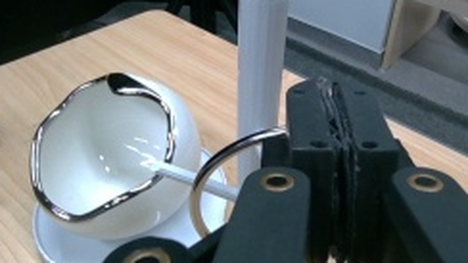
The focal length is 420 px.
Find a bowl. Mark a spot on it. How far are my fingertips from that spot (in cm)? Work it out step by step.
Where the fingertips would meet: pixel (321, 112), depth ≈ 11.2 cm
Bowl: pixel (117, 133), depth ≈ 38.6 cm
Ahead = object depth - fingertip depth = 38.6 - 11.2 = 27.4 cm
Right of the fingertips ≈ -16.7 cm
Down from the fingertips ≈ 3.6 cm
Straight-line distance = √(ahead² + right² + down²) = √(27.4² + (-16.7)² + 3.6²) = 32.3 cm
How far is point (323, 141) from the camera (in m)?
0.083
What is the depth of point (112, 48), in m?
0.609
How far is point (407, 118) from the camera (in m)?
1.488
